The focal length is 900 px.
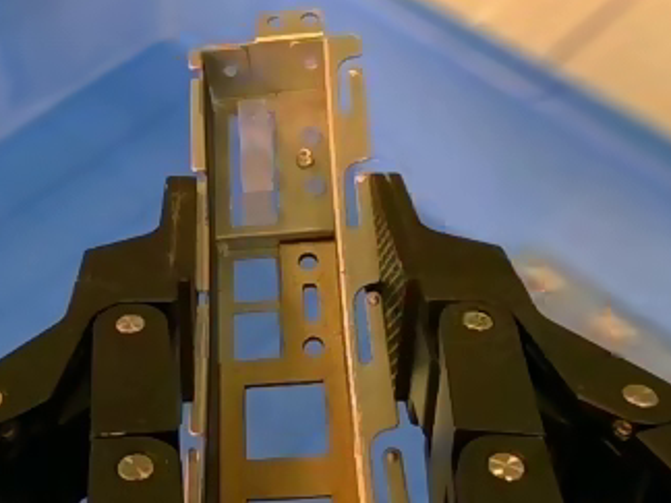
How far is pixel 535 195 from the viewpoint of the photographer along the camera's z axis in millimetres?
283

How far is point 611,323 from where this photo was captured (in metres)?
0.28

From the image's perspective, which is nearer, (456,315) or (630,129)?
(456,315)

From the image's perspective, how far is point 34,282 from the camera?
0.922ft

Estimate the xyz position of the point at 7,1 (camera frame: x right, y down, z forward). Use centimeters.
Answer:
(-11.0, -8.4, 28.7)

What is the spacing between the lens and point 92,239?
0.962 feet

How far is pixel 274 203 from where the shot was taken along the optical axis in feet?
0.55

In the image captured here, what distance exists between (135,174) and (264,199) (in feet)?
0.51

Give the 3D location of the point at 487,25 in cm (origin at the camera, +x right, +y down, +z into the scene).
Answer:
(6.5, -9.9, 40.0)

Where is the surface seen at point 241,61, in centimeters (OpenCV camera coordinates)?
(-2.0, -3.9, 18.2)

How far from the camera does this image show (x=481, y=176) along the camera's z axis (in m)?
0.29

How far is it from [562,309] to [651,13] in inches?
7.63

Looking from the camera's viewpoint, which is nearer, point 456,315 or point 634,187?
point 456,315

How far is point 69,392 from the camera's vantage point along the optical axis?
112mm

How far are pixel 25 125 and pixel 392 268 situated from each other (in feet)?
0.72

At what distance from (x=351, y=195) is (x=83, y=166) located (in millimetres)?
172

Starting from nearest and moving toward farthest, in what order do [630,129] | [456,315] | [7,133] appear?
[456,315] < [630,129] < [7,133]

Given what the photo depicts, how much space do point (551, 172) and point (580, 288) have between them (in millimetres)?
38

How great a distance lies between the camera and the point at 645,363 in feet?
0.89

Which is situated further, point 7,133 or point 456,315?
point 7,133

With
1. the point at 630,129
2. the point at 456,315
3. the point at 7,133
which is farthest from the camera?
the point at 7,133

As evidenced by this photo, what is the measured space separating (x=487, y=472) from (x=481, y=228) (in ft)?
0.70

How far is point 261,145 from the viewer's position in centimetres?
17.7
